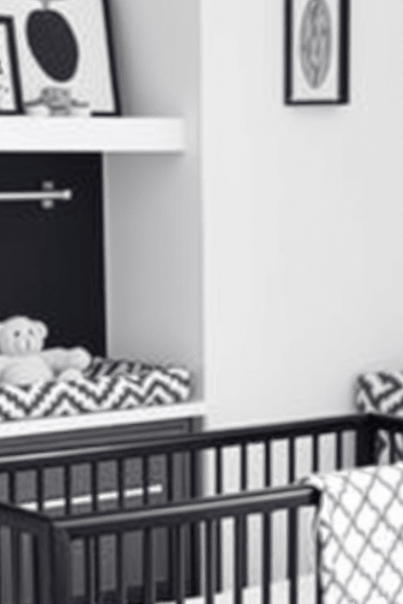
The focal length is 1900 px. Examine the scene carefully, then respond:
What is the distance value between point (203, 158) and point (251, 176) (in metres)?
0.15

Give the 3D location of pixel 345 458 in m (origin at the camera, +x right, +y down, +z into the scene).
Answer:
(0.34, 0.37, 4.43)

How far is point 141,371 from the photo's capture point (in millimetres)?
4399

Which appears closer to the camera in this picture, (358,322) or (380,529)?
(380,529)

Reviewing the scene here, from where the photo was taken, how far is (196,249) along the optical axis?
14.5 ft

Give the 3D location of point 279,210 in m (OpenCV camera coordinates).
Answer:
(0.18, -0.22, 4.54)

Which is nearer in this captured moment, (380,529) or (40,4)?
(380,529)

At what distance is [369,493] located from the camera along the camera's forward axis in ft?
10.2

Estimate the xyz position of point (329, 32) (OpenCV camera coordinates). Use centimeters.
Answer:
(30, -63, 452)

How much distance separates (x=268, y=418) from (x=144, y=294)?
0.43 meters

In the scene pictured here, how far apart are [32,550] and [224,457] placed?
1.58 m

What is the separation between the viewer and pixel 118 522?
287cm

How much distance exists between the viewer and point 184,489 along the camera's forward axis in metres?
4.31

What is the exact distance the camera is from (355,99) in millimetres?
4650

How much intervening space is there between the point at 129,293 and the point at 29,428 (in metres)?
0.66

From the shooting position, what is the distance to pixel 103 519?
2.84m

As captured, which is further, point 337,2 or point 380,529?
point 337,2

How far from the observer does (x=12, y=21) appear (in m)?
4.40

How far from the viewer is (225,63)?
4431mm

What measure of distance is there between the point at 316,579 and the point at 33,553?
1.75 ft

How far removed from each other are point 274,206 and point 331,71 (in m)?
0.34
